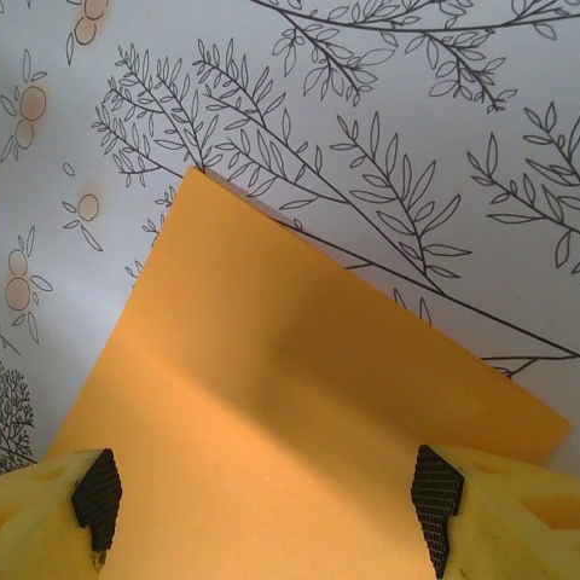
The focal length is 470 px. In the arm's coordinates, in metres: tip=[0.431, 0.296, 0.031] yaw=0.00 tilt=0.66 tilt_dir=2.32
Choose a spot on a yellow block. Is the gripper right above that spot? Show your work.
Yellow block: pixel (264, 395)
Spot straight below the gripper: (300, 447)
Offset right in the picture: about -0.009 m
Offset up in the picture: about 0.011 m
Picture right, in the arm's axes = (cos(yaw), sin(yaw)) = (cos(0.00), sin(0.00)) = (1.000, 0.000)
Picture up, in the arm's axes = (-sin(yaw), cos(yaw)) = (0.000, 1.000)
Move = offset right * picture right + offset up * picture up = -0.009 * (1.000, 0.000) + 0.011 * (0.000, 1.000) = (-0.009, 0.011) m
Target = tip + move = (0.431, 0.296) + (-0.009, 0.011) = (0.422, 0.307) m
Distance to move = sqrt((-0.009)^2 + 0.011^2) = 0.014 m
Lined up (within 0.02 m)? 0.014 < 0.02, so yes
